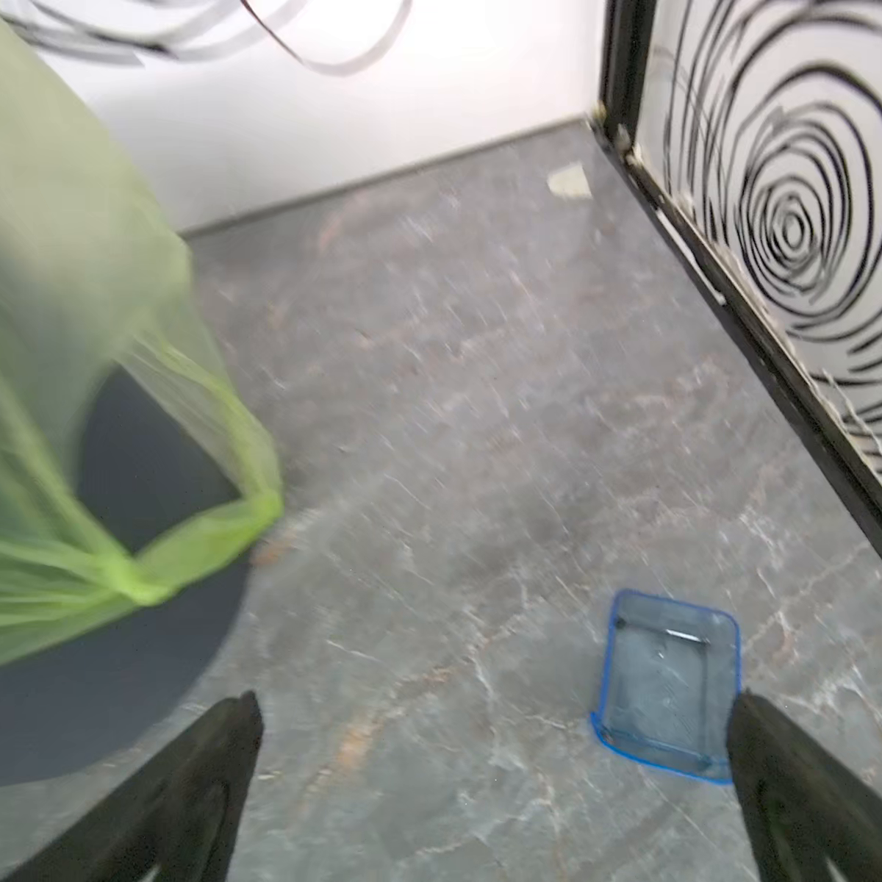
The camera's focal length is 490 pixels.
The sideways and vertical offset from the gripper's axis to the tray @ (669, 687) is 7.5 centimetres right and 9.7 centimetres down.
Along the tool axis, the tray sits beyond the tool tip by 8.4 centimetres.
